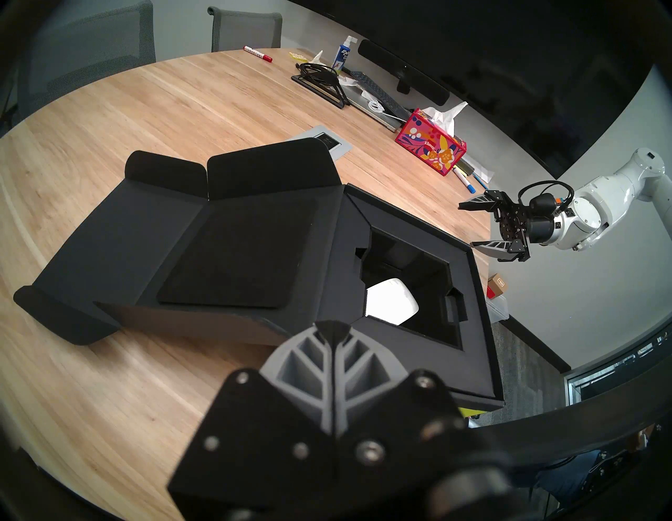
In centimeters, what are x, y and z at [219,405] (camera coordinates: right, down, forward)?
(-3.2, 4.0, 6.5)

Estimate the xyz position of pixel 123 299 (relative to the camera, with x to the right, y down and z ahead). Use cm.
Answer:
(-23.8, 4.6, 25.7)

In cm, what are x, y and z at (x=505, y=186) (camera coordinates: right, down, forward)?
(86.7, -36.8, 120.5)

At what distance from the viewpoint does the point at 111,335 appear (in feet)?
0.812

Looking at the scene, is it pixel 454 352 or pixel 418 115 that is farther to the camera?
pixel 418 115

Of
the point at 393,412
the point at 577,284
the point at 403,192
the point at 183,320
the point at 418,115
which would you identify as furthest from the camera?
the point at 577,284

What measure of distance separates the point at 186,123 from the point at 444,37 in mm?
1038

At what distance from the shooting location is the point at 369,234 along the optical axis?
0.976 feet

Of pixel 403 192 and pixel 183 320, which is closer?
pixel 183 320

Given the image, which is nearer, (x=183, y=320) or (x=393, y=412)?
(x=393, y=412)

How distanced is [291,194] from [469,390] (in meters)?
0.298

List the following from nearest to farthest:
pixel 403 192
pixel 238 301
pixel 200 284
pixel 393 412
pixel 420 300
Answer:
pixel 393 412 < pixel 238 301 < pixel 200 284 < pixel 420 300 < pixel 403 192

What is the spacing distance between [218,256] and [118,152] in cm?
33.2

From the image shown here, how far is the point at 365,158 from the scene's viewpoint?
2.371 ft

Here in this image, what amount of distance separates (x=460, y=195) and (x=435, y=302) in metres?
0.686

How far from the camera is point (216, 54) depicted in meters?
0.772

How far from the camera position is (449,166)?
876mm

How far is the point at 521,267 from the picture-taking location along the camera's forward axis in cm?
145.3

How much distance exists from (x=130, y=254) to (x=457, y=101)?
131.7 centimetres

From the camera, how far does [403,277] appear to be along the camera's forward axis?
357 mm

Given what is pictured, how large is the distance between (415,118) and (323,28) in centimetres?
84.1

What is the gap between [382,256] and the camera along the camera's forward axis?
0.335 meters

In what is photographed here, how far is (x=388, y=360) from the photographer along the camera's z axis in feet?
0.295
